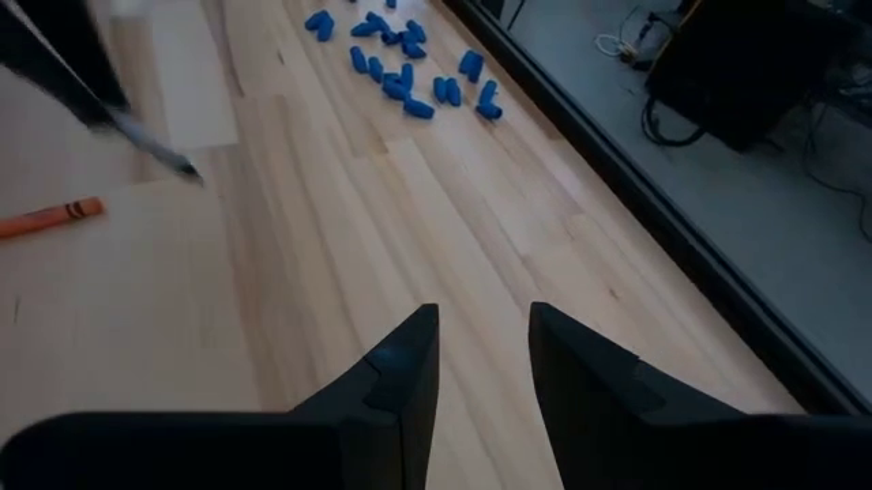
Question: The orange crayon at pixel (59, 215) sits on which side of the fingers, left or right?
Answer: Left

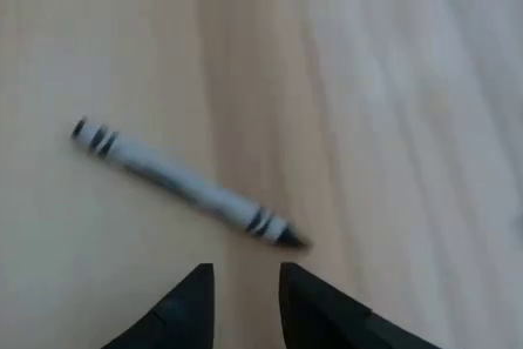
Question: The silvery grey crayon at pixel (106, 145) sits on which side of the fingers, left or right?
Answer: Left

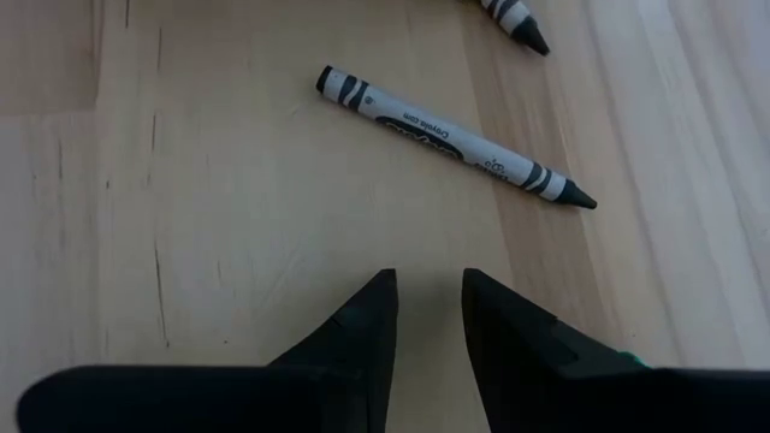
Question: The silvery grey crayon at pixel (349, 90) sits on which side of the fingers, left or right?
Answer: Left

